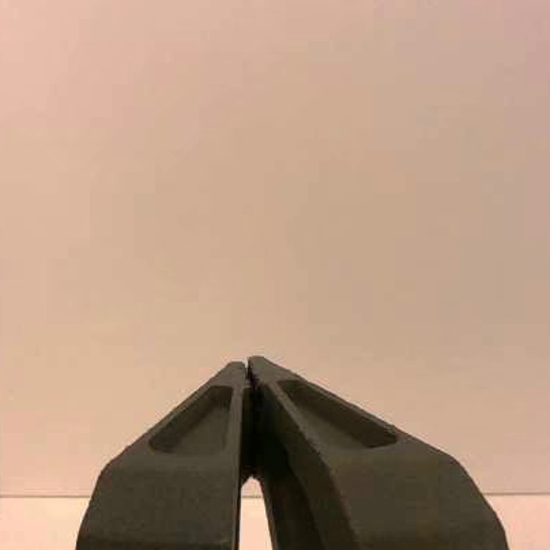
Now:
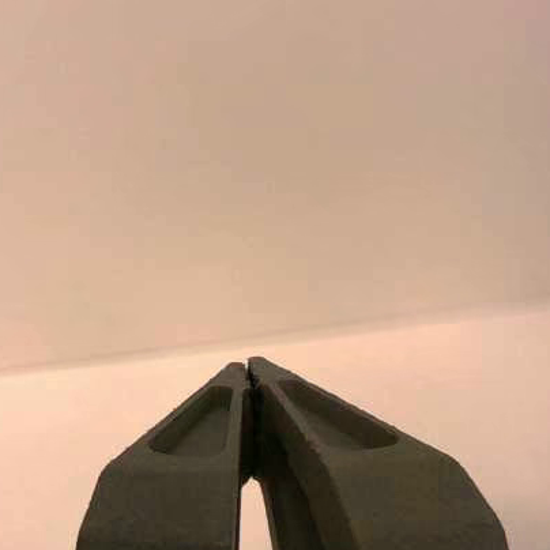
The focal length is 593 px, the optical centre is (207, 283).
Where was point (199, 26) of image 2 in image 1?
[320, 188]
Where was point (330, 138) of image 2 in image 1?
[438, 294]
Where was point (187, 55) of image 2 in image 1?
[306, 212]
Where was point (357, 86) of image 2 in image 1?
[467, 248]
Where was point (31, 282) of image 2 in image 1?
[138, 409]
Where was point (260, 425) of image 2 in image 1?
on the gripper
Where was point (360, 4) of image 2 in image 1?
[471, 175]
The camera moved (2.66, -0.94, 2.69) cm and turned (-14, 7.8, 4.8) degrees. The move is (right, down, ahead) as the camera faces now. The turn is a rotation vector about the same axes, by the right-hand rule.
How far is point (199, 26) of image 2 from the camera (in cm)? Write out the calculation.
Same point in image 1: (320, 188)
Lens distortion: small
Without the rotation = (320, 188) rotated by (14, -7.8, -4.8) degrees = (228, 26)
Shift in x = 228 - 199 = 29 px
Pixels from centre = 228 - 207 = 21 px
Depth = (focal length * move right - pixels from centre * move ahead) / shift = (593 * 2.66 - 21 * 2.69) / 29 = (1577.38 - 56.49) / 29 = 1520.89 / 29 = 52.4 cm
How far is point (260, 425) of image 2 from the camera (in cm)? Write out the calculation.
Same point in image 1: it moves with the camera, so can't triangulate
Depth: about 12.2 cm
